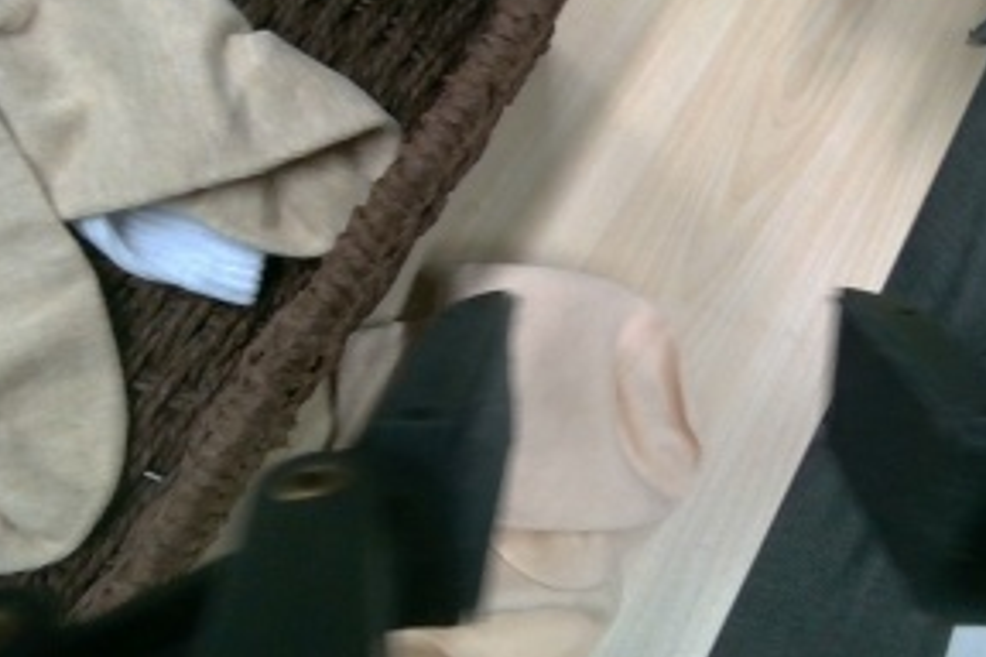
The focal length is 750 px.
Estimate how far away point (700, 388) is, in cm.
26.5
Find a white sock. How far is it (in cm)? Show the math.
Position in the image: (152, 241)
Edge pixels: (157, 281), (180, 213)
Size in pixels = √((180 - 157)² + (281 - 213)²) = 72 px
Real size ≈ 2.0 cm
Distance from the camera = focal length · real size / size in pixels = 750 · 2.0 / 72 = 20.8 cm
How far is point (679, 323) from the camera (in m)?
0.266
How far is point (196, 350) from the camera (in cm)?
21.1
